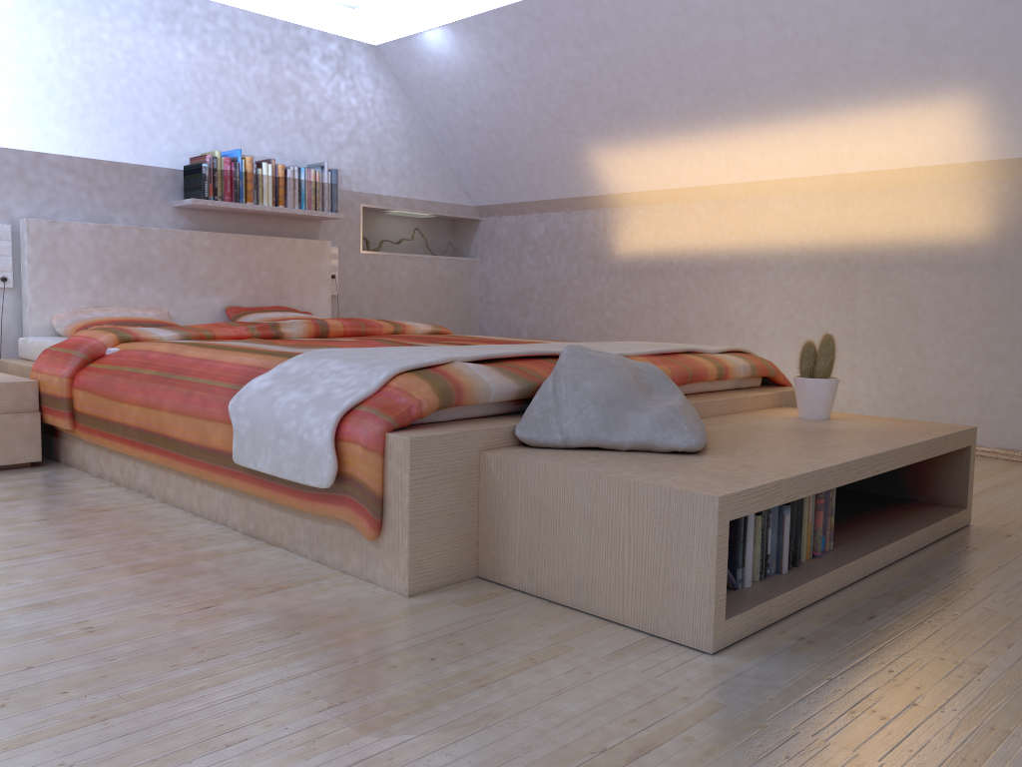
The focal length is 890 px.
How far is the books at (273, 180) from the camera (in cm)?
487.1
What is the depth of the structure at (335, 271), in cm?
532.0
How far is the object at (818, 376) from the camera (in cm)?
284.0
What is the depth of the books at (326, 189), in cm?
508.8
